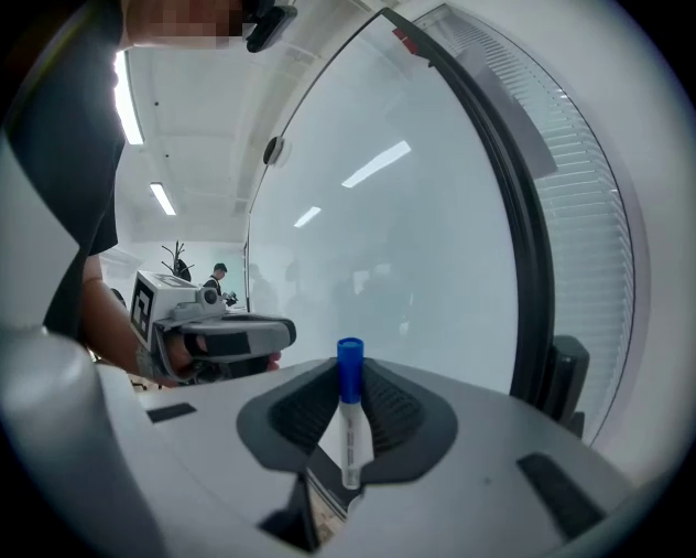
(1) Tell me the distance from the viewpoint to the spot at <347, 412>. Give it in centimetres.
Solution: Maybe 10.2 cm.
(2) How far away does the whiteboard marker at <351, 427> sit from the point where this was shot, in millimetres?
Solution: About 102 mm from the camera.
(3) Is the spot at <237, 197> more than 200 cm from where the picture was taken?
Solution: Yes
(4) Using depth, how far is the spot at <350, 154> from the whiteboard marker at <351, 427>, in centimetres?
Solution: Estimated: 29.3 cm.
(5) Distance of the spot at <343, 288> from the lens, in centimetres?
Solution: 21.5 cm from the camera.
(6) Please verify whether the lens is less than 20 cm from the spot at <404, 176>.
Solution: Yes
